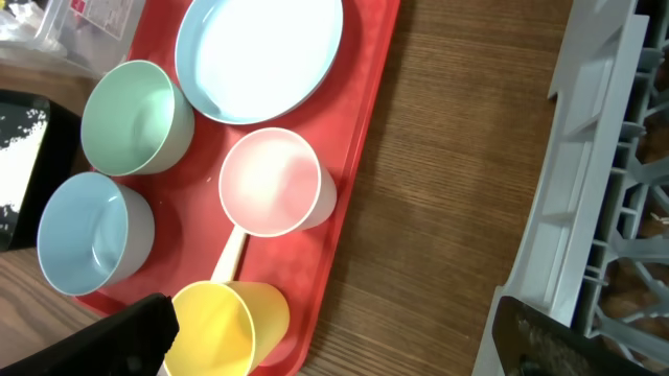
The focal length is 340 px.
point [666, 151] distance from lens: 23.3cm
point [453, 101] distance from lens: 28.9cm
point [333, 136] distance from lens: 31.3cm
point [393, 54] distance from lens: 31.2cm
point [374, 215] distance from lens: 29.4cm
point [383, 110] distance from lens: 30.6cm
